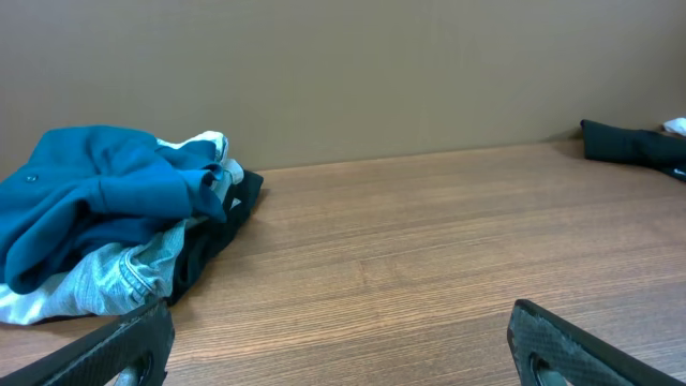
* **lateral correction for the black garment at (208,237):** left
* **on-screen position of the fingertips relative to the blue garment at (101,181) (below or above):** below
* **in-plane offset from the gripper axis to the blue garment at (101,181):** 210 millimeters to the left / 50 millimeters down
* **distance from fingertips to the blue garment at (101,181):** 296 millimeters
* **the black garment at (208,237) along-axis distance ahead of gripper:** 261 millimeters
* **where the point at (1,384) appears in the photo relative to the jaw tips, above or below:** below
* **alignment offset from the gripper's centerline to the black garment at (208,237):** 153 millimeters to the left / 146 millimeters down
